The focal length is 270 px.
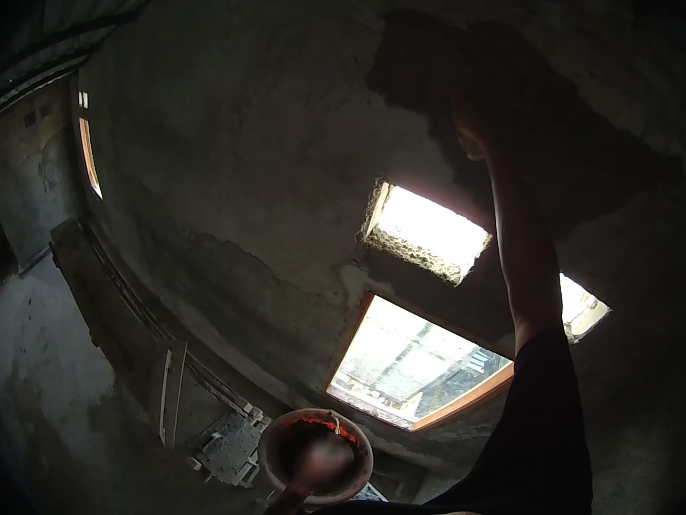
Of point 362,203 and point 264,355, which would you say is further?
point 264,355

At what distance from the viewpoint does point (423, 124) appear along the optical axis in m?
0.514

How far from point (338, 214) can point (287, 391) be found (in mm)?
1851

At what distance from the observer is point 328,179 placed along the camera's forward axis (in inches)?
28.47

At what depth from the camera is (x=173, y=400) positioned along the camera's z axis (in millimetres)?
836

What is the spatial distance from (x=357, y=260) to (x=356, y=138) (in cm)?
38.6

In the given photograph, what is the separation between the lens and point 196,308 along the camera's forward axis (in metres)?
1.889

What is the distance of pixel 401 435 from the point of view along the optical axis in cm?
157.3

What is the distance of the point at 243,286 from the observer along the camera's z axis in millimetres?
1283

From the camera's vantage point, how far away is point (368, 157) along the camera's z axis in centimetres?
62.8

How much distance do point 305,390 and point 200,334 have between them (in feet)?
4.092

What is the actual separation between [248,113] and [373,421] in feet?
6.155

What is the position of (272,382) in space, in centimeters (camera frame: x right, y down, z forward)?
(-62.1, 107.8, 205.3)

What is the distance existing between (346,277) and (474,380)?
0.835 m

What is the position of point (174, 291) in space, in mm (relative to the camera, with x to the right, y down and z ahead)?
(-1530, 305, 2025)

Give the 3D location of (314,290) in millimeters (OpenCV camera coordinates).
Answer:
(-115, 129, 1040)

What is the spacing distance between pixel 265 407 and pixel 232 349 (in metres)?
0.964

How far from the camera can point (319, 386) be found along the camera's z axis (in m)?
1.608

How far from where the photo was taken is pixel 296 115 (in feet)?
2.072
